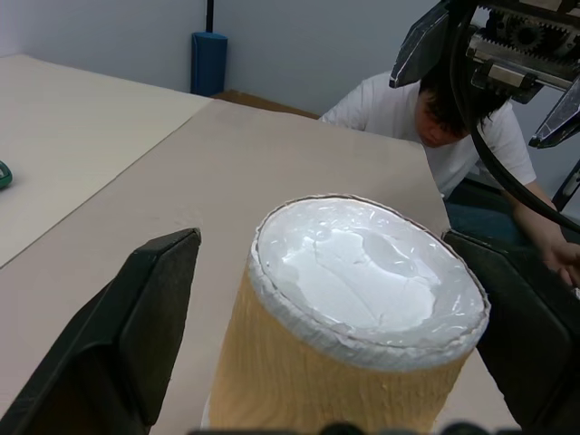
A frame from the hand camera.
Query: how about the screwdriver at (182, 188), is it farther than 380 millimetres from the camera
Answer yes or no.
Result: screwdriver not visible
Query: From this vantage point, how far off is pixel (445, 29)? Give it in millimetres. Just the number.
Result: 171
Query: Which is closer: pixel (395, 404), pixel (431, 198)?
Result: pixel (395, 404)
